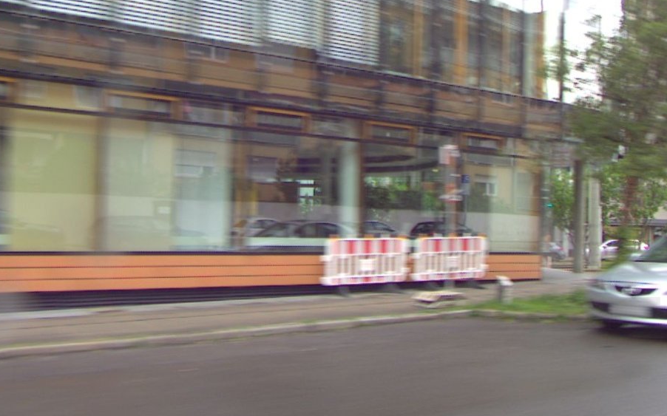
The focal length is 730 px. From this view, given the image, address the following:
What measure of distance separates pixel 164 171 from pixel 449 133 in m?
6.75

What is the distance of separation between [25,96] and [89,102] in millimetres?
1039

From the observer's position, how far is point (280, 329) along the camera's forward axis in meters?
10.5

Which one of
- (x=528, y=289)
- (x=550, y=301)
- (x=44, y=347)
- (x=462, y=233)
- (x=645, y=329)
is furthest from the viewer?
(x=462, y=233)

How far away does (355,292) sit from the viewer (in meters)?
14.4

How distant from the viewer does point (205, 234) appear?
1311 centimetres

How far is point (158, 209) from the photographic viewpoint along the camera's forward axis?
11898 millimetres

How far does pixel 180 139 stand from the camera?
42.0 ft

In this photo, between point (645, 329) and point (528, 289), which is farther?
point (528, 289)

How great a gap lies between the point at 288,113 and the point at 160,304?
160 inches

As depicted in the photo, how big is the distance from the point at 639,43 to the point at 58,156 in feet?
29.8

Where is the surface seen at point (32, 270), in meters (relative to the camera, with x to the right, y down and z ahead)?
(-4.47, 0.89, 10.28)

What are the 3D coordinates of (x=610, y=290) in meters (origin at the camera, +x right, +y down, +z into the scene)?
(3.66, 1.07, 10.59)

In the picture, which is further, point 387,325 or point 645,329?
point 387,325

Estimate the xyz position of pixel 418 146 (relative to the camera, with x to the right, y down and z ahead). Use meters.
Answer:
(1.95, -1.42, 17.97)

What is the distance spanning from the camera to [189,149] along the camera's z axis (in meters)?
12.9

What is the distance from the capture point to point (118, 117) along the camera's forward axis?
11.3 m

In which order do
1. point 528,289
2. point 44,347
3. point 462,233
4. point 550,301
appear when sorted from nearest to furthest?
point 44,347
point 550,301
point 528,289
point 462,233

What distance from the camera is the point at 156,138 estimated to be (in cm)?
1187

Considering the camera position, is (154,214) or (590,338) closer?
(590,338)

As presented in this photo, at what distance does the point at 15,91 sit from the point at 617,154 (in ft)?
32.5

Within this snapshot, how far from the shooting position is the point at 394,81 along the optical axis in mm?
14426

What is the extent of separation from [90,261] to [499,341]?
607 cm
